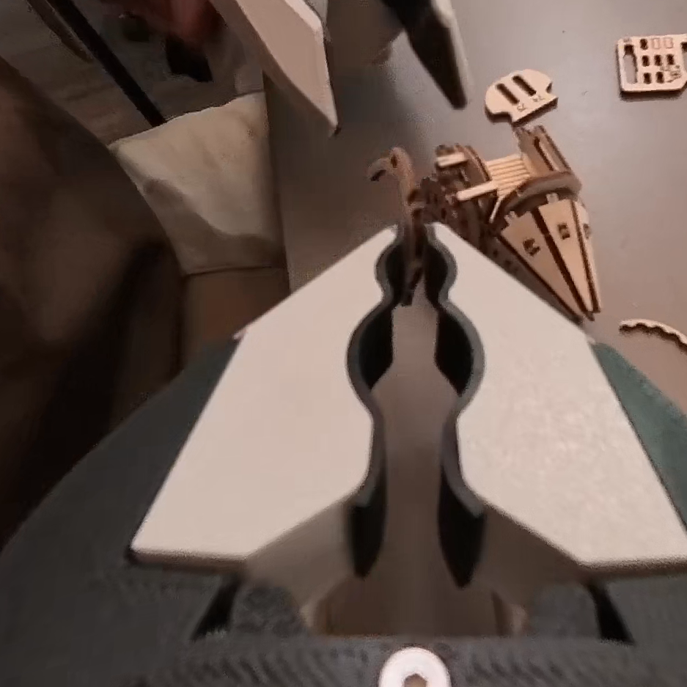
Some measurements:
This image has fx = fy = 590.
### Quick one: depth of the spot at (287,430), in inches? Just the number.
3.2

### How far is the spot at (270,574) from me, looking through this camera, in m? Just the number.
0.069

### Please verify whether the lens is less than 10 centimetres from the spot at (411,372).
Nope.

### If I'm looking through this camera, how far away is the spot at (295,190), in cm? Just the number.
22.9

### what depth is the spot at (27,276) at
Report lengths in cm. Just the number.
23.0

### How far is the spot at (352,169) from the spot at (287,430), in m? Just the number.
0.165

